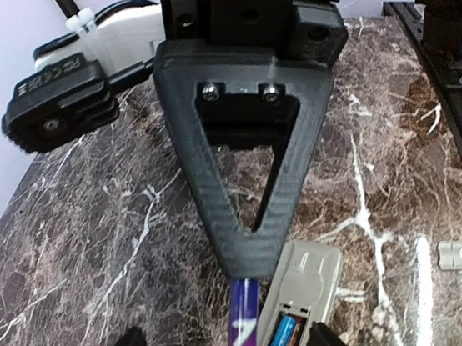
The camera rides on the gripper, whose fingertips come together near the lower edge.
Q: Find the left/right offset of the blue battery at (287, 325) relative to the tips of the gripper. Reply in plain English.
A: Estimate: 4.3 centimeters right.
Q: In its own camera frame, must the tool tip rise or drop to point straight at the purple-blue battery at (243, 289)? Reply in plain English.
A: Shift up.
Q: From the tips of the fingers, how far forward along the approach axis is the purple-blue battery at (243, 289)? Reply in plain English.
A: The purple-blue battery at (243, 289): 0.7 centimeters.
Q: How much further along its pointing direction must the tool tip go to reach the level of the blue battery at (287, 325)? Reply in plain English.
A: That'd be 6.5 centimeters.
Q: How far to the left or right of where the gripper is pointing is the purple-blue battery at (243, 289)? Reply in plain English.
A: 0.5 centimeters right, roughly.
